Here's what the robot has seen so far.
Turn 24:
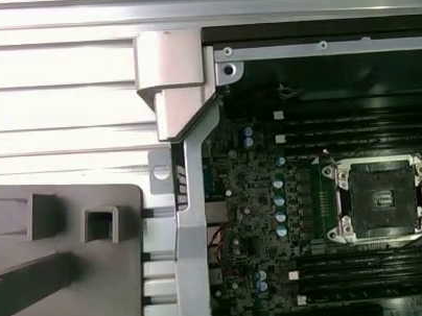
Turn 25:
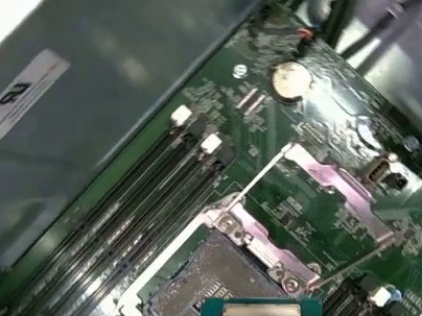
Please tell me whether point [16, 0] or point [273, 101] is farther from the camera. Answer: Point [273, 101].
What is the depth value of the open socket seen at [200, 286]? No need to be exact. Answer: 21 cm.
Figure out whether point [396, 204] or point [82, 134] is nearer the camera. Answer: Point [82, 134].
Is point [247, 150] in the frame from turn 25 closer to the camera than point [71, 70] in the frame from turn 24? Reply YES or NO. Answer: YES.
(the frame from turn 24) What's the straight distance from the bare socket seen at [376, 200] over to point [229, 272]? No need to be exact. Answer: 14 cm.
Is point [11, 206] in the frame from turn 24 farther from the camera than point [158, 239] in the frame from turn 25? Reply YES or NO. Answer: YES.
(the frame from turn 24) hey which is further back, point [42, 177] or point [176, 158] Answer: Point [42, 177].
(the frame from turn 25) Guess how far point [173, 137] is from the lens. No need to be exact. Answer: 22 cm.
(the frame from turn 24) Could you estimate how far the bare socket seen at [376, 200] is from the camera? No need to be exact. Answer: 35 cm.
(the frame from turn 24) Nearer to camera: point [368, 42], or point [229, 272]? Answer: Point [368, 42].
